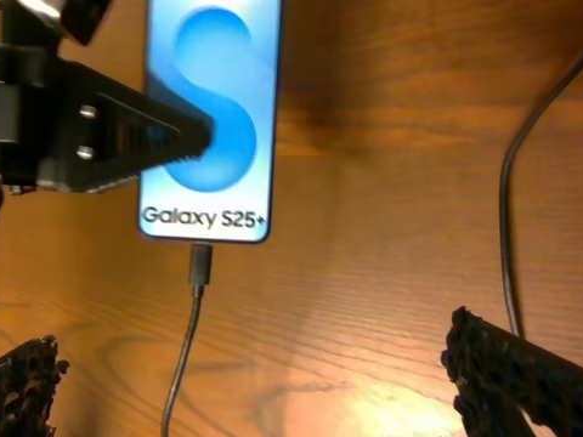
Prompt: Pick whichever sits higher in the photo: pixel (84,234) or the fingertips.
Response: pixel (84,234)

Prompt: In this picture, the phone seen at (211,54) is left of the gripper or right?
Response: left

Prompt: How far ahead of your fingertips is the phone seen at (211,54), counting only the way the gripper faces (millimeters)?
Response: about 158 mm

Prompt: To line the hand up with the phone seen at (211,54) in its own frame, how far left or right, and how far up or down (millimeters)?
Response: left: 13 mm, up: 63 mm

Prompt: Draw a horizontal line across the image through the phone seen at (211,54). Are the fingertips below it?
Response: yes

